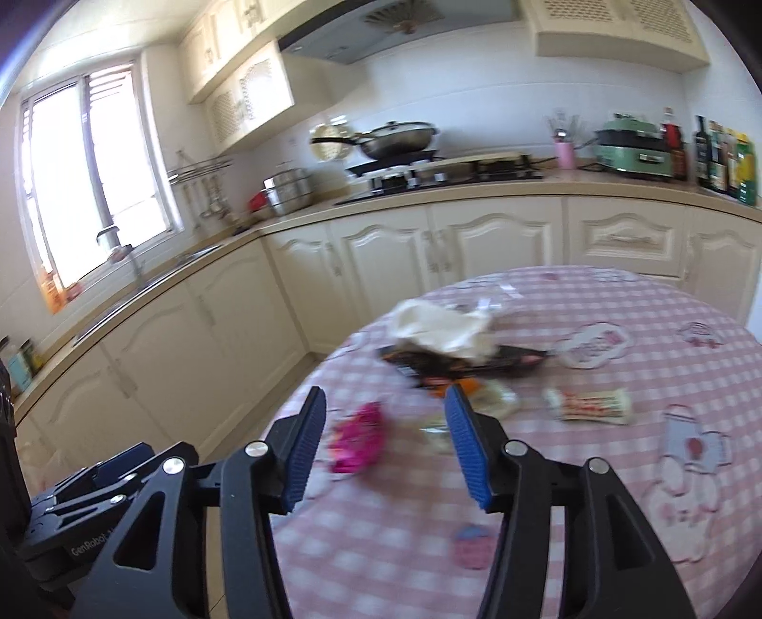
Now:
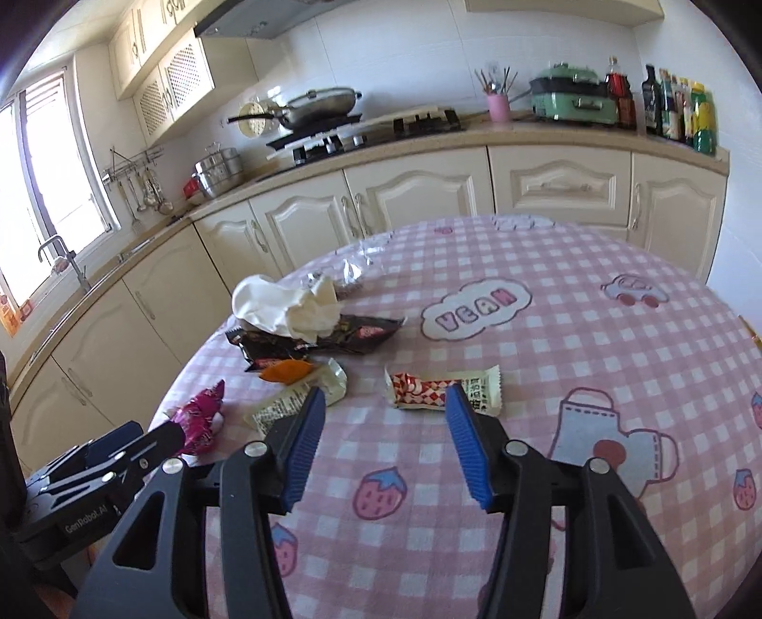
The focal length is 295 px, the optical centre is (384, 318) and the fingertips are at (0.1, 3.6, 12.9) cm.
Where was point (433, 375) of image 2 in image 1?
[577, 395]
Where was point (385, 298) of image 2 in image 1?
[520, 332]
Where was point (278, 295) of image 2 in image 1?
[453, 320]
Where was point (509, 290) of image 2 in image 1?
[616, 332]
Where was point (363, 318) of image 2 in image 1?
[513, 348]
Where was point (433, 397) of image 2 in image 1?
[586, 410]
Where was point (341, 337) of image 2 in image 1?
[507, 362]
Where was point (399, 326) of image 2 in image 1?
[545, 356]
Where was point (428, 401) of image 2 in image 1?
[582, 413]
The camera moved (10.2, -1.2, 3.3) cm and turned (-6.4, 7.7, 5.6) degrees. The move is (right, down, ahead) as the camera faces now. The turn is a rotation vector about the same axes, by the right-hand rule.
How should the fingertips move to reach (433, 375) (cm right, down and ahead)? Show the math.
Match in image 1: (577, 395)
Lens distortion: too large to triangulate
Depth ≈ 18.6 cm
Right of the camera = (x - centre x) * depth / focal length = (433 - 384) * 18.6 / 295 = 3.1 cm
Down from the camera = (y - centre y) * depth / focal length = (375 - 318) * 18.6 / 295 = 3.6 cm
From the fingertips = (right, down, depth) - fingertips = (3.1, 3.6, 18.6) - (0.1, 3.6, 12.9) = (3.0, 0.0, 5.7) cm
Is that point where the fingertips would close? no
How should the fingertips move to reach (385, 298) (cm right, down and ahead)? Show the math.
Match in image 1: (520, 332)
Lens distortion: too large to triangulate
Depth ≈ 26.8 cm
Right of the camera = (x - centre x) * depth / focal length = (385 - 384) * 26.8 / 295 = 0.1 cm
Down from the camera = (y - centre y) * depth / focal length = (298 - 318) * 26.8 / 295 = -1.8 cm
From the fingertips = (right, down, depth) - fingertips = (0.1, -1.8, 26.8) - (0.1, 3.6, 12.9) = (0.0, -5.4, 13.9) cm
Is that point where the fingertips would close? no
